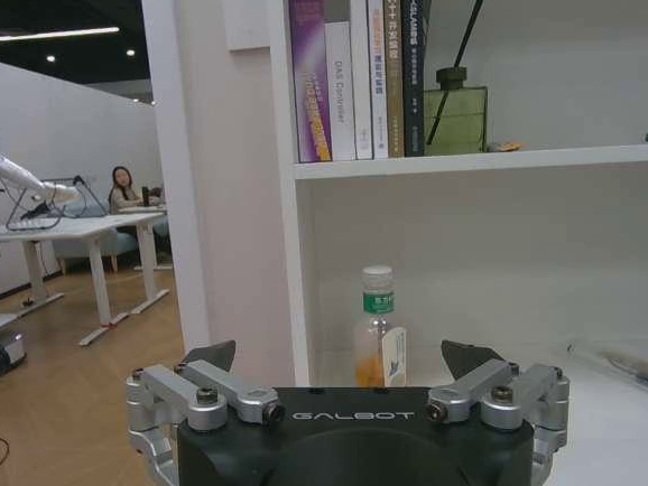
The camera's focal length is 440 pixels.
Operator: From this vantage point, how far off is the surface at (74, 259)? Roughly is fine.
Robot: It's 499 centimetres away.
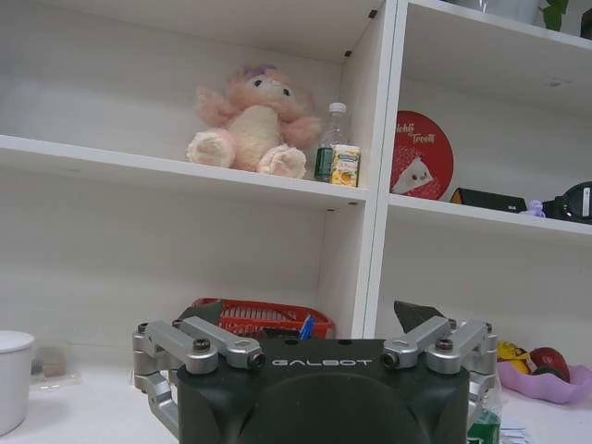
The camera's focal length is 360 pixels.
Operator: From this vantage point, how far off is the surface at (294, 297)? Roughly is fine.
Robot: It's 79 centimetres away.
